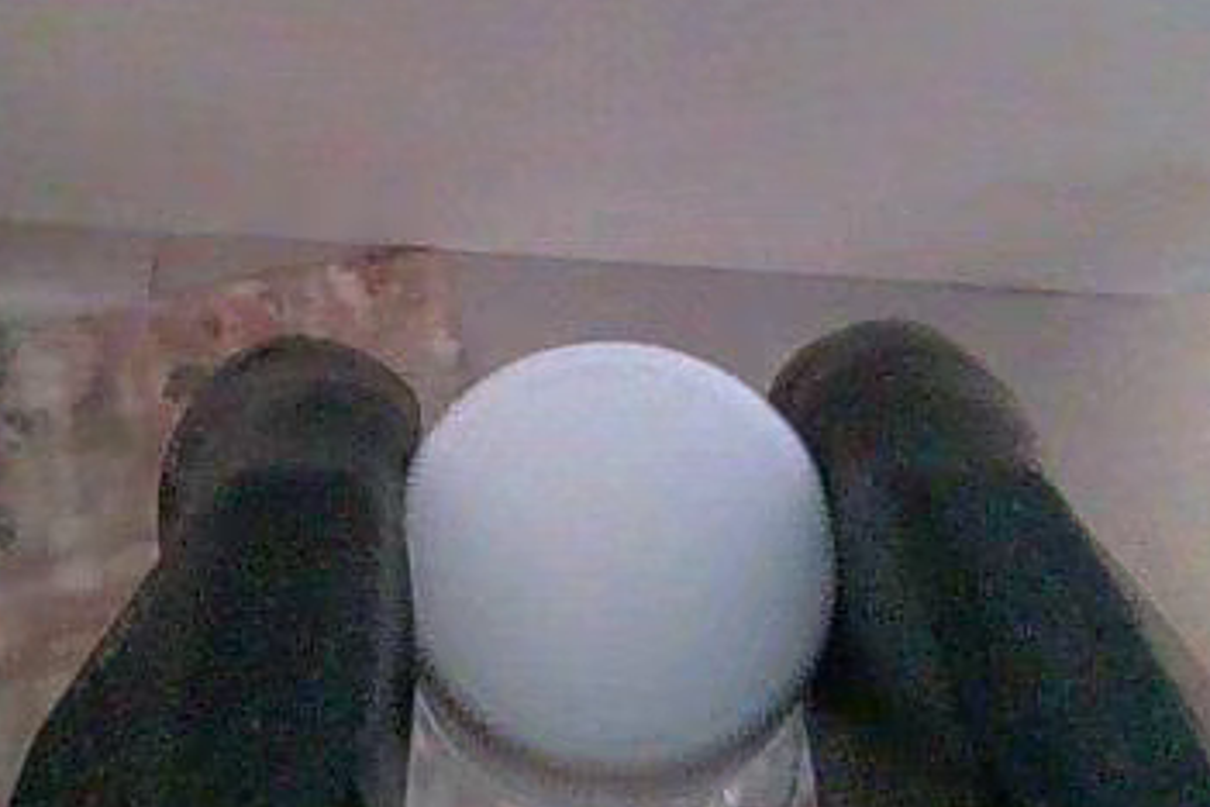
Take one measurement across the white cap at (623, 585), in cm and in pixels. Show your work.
Actual size ≈ 2.6 cm
Opposite edges: (599, 347), (643, 776)
Size in pixels = √((643 - 599)² + (776 - 347)²) = 431 px
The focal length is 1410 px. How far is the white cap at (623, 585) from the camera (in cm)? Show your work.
Depth = focal length × actual size / size in pixels = 1410 × 2.6 / 431 = 8.5 cm
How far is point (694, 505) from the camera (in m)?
0.082
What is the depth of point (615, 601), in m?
0.080
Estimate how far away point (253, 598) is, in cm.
6.6
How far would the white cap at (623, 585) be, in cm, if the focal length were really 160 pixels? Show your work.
Depth = focal length × actual size / size in pixels = 160 × 2.6 / 431 = 1.0 cm
